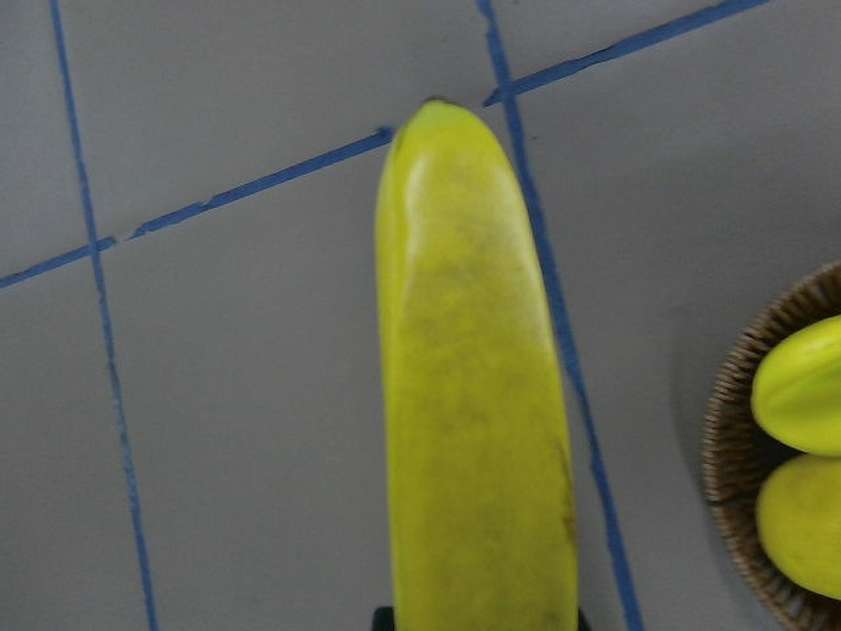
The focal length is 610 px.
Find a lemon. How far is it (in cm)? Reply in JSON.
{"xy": [798, 505], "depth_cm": 29.2}
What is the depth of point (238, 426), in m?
0.49
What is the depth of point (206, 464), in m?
0.50
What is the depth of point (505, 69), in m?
0.42
